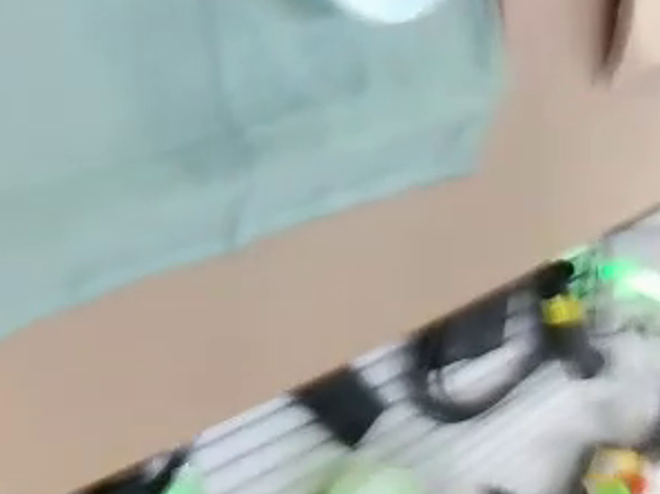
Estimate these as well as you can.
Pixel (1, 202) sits 0.356 meters from the camera.
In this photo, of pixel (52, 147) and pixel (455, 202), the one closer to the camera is pixel (52, 147).
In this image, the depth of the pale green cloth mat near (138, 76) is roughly 0.390 meters.
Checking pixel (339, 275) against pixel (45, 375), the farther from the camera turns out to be pixel (339, 275).
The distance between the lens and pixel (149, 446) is 0.463 meters.
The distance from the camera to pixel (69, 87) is 0.369 meters.
